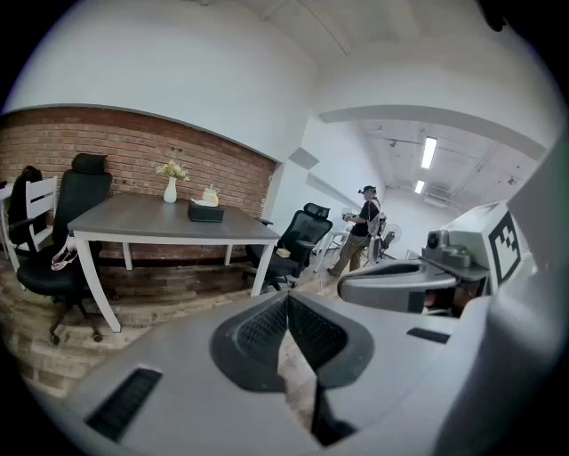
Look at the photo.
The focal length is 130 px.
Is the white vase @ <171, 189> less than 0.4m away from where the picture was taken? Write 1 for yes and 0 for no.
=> 0
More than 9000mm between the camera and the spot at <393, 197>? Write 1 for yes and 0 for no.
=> 0
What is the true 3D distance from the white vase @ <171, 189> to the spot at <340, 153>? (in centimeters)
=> Approximately 260.2cm.
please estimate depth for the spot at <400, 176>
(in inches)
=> Approximately 148.5in.
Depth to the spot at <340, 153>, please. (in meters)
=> Approximately 2.204m.
